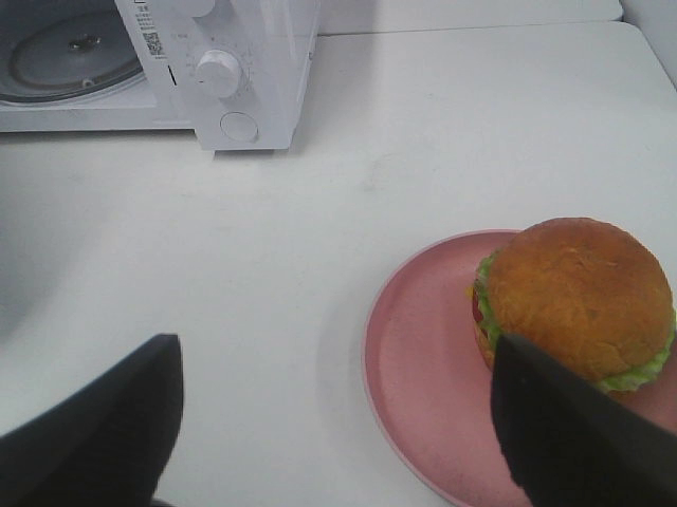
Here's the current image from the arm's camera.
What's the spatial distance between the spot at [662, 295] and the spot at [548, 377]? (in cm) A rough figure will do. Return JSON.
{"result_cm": 24}
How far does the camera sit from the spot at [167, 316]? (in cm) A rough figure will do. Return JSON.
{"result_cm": 43}
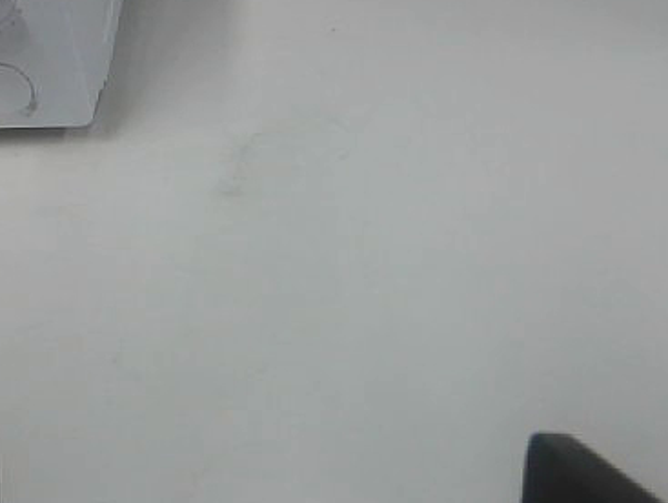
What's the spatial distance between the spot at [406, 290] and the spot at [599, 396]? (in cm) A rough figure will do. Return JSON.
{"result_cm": 10}
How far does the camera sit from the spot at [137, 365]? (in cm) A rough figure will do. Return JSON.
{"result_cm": 42}
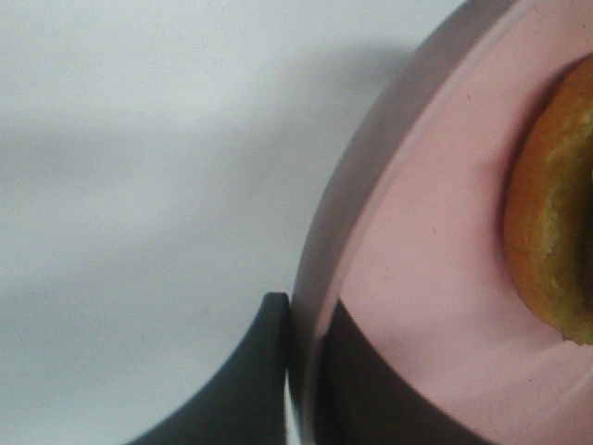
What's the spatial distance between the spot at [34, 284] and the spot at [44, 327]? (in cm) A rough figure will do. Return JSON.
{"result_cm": 2}
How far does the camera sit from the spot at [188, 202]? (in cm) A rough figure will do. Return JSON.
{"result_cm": 22}
